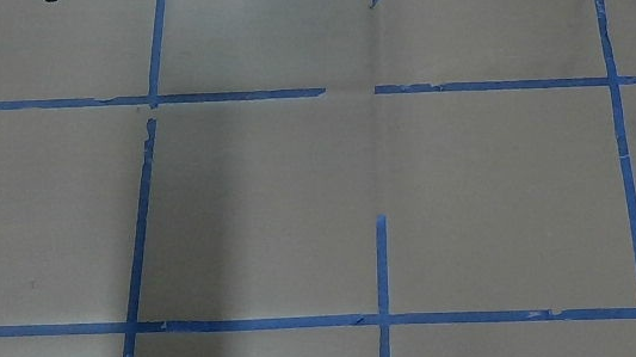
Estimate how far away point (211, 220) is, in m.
0.83
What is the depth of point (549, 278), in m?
0.79
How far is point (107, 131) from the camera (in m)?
0.89
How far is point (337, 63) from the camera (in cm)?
90.2
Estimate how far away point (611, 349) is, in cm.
76.6
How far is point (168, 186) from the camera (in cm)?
85.6
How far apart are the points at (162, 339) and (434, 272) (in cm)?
26.6
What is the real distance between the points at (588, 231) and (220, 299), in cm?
36.2
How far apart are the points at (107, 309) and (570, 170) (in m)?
0.47
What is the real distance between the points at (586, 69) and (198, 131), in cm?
41.4
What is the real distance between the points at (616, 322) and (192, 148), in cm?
45.1
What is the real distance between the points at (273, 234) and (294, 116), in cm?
12.6
